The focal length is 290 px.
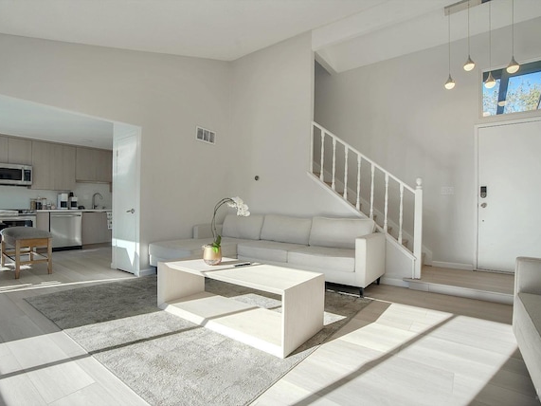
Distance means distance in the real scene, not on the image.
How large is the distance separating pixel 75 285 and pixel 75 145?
443 centimetres

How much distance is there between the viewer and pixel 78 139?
6033 mm

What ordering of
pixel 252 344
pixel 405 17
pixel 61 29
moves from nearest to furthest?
1. pixel 252 344
2. pixel 61 29
3. pixel 405 17

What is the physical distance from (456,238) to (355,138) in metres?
2.28

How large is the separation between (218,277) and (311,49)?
12.5ft

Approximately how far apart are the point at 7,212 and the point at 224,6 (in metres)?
5.34

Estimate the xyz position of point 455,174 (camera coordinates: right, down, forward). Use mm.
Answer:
(2738, -429, 4302)

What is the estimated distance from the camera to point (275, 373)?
5.51 feet

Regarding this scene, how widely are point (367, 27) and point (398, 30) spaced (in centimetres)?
89

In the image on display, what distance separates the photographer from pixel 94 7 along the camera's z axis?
273 cm

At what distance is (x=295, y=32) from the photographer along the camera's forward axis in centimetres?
439

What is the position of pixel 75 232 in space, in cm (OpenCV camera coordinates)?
(-422, 65, 613)

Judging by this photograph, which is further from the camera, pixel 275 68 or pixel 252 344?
pixel 275 68

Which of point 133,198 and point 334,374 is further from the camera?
point 133,198

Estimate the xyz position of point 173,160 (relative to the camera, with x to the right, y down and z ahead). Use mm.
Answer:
(-1485, -646, 4372)

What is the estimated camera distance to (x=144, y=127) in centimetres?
400

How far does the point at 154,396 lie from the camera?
57.3 inches

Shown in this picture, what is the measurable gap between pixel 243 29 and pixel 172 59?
1175mm

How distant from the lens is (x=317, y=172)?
5057mm

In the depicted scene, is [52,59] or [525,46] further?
[525,46]

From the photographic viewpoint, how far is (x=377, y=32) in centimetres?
459

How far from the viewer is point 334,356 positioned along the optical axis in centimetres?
190

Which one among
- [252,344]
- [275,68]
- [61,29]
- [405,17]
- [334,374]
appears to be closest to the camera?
[334,374]
